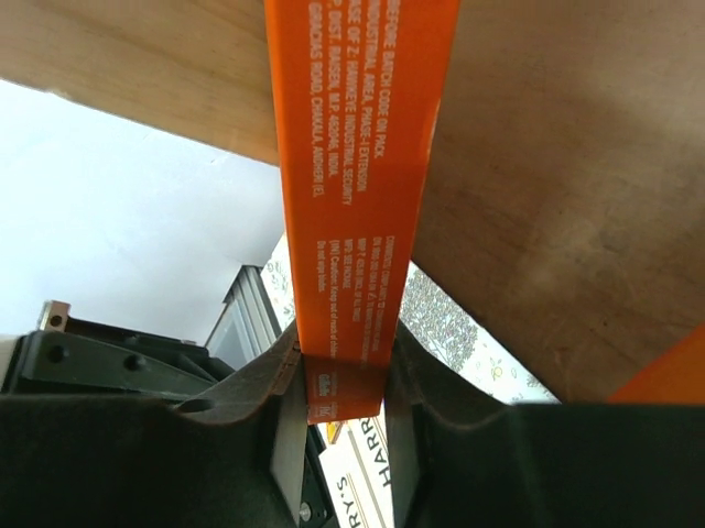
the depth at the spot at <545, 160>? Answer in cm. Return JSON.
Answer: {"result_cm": 11.8}
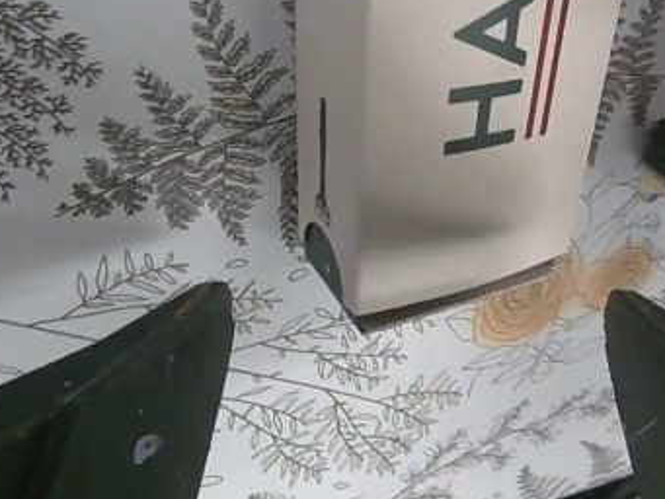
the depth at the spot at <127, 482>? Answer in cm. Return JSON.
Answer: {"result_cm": 10.5}
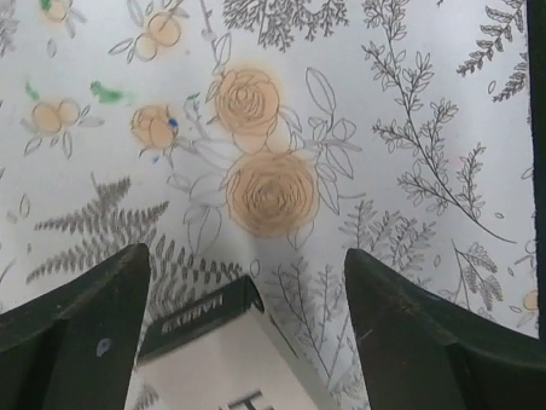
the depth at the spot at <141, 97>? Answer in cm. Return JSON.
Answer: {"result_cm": 19.0}
